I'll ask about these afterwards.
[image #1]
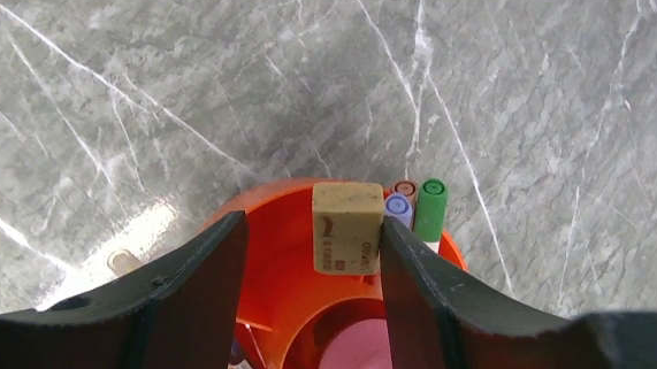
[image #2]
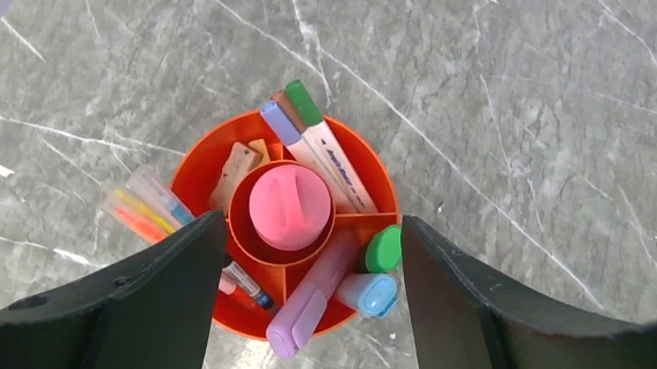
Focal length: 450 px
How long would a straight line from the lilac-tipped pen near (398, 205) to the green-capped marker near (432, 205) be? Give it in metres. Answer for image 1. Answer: 0.018
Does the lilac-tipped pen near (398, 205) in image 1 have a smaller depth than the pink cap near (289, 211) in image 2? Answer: yes
